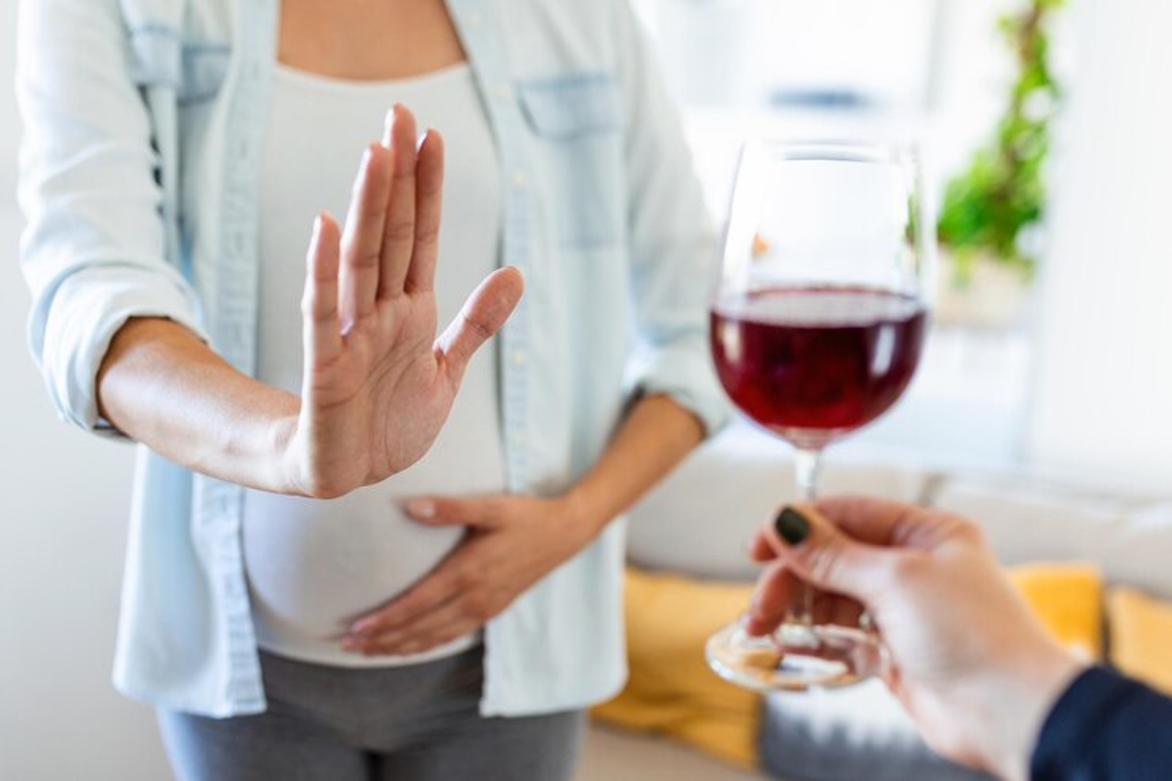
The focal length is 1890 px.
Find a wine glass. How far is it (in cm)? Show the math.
Location: (816, 350)
Edges: (792, 688), (835, 146)
Apparent size = √((835 - 792)² + (688 - 146)²) = 544 px
Physical size ≈ 21.0 cm
Distance = focal length × physical size / apparent size = 1890 × 21.0 / 544 = 73.0 cm
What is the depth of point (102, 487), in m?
0.974
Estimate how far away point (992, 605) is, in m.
0.741
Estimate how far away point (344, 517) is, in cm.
80.9
